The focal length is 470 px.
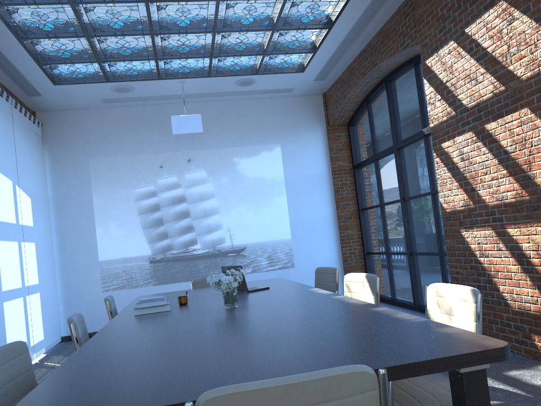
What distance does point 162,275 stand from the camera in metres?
8.35

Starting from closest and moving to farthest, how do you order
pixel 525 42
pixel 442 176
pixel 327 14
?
1. pixel 525 42
2. pixel 442 176
3. pixel 327 14

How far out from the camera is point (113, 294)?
26.8 feet

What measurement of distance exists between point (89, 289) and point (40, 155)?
2.42 meters

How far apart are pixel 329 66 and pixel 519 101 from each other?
13.4 ft

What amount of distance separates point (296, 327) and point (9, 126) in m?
5.84

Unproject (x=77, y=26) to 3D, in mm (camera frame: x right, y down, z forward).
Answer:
(-2234, -2254, 5416)

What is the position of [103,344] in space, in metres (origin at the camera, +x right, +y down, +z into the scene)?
(-0.97, 0.71, 2.71)

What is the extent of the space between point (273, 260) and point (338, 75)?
11.5ft

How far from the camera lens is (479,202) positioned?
461 cm

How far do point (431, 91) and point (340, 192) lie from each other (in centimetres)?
379

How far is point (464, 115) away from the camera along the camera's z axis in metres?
4.71

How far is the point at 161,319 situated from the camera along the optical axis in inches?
136

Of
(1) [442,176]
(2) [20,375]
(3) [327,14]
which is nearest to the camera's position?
(2) [20,375]

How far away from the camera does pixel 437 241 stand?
20.7 ft

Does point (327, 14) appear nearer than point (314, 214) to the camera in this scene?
Yes

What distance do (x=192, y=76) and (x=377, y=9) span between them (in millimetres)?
3038

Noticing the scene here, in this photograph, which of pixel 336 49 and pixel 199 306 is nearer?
pixel 199 306

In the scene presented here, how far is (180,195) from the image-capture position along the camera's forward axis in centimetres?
848

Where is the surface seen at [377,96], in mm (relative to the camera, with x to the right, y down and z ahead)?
(1775, -2076, 7768)

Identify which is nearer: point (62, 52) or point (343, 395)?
point (343, 395)

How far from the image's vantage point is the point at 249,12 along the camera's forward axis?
18.3ft

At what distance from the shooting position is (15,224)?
636cm
